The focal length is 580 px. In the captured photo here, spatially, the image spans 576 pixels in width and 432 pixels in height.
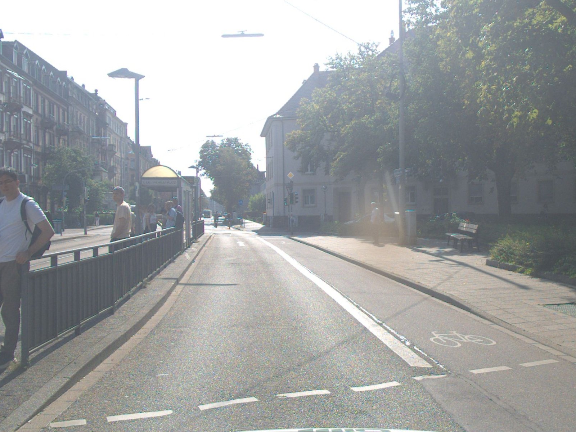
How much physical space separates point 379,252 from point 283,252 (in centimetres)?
379

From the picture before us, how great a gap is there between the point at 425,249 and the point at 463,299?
1067 cm

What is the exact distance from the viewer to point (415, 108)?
28.6 metres

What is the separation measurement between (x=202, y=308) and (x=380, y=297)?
3375 millimetres

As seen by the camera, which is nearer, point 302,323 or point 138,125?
point 302,323

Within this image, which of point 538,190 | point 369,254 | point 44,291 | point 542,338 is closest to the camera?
point 44,291

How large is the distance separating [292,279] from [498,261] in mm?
5077

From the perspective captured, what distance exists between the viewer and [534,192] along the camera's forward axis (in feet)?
147

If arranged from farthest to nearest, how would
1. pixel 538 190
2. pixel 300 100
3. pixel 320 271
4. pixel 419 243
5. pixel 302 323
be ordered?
pixel 300 100 → pixel 538 190 → pixel 419 243 → pixel 320 271 → pixel 302 323

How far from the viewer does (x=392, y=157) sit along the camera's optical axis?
94.5 feet

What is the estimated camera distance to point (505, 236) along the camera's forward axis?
1524 centimetres

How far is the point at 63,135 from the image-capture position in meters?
77.7

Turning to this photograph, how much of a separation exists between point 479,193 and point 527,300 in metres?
40.8

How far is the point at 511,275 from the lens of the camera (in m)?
12.3

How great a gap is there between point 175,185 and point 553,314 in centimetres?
1462

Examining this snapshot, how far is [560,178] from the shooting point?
43190 mm

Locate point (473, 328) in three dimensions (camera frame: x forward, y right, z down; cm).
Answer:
(842, 272, 157)

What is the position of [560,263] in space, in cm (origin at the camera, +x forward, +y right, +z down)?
(1173, 561, 94)

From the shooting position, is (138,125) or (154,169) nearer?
(138,125)

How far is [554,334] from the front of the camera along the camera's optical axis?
744cm

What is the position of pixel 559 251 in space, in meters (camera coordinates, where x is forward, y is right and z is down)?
(11.91, 5.68, 0.70)

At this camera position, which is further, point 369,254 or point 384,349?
point 369,254

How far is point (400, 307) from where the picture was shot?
9617 mm
